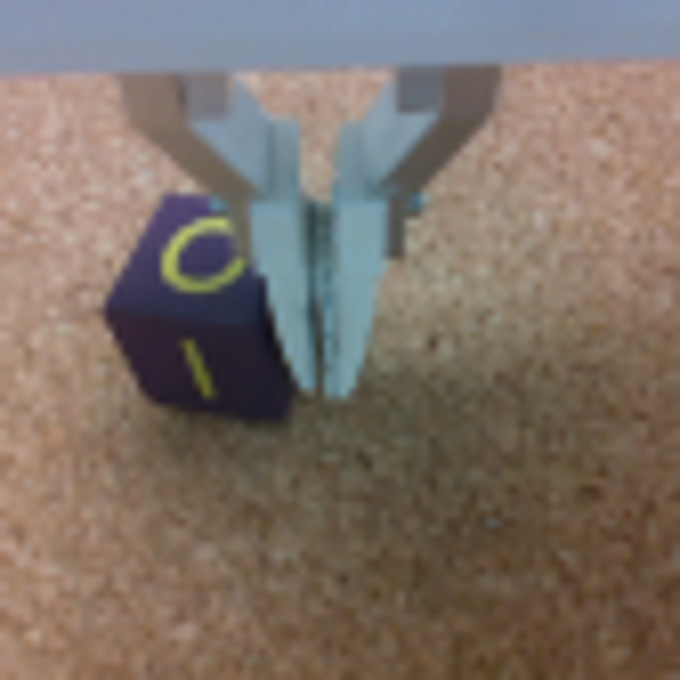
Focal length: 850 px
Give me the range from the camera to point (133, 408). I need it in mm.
195mm.
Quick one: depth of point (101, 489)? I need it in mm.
183mm.
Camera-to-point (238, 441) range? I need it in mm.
188mm.
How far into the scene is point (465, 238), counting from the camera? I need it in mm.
219mm.
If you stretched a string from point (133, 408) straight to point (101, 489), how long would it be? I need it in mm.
21mm.
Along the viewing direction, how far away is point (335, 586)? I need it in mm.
166mm.
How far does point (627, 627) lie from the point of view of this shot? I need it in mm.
158mm.
